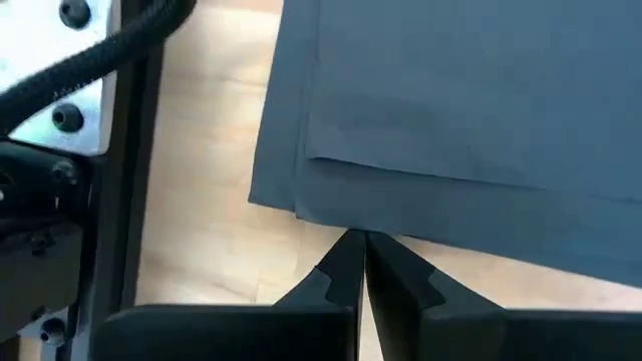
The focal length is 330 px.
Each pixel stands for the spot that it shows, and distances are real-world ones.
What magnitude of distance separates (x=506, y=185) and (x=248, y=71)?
9.7 cm

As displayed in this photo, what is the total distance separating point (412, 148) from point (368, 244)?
0.040 meters

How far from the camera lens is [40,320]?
0.298ft

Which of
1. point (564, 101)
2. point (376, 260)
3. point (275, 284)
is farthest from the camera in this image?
point (275, 284)

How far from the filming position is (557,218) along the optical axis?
4.06 inches

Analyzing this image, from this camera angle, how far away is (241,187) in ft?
0.401

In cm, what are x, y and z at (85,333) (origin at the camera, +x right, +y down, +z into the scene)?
(-8.2, 5.1, 11.0)

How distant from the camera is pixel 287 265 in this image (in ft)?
0.410

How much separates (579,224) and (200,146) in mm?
133

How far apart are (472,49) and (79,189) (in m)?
0.139

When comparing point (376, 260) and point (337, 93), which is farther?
point (337, 93)

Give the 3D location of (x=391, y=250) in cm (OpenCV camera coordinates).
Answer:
(1.7, 1.6, 8.0)

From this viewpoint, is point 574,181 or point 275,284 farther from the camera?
point 275,284

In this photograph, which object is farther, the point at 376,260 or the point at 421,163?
the point at 421,163

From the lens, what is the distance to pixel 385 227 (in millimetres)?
113

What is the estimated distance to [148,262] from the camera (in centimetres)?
14.0

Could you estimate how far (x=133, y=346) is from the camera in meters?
0.036

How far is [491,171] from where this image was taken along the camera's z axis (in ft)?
0.346

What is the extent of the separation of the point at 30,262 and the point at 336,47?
0.374 feet

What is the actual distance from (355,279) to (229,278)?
8.2 cm

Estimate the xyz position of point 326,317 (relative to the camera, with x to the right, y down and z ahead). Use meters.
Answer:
(0.000, 0.014, 0.034)

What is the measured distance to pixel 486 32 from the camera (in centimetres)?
10.4

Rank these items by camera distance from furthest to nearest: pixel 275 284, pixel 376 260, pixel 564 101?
pixel 275 284
pixel 564 101
pixel 376 260
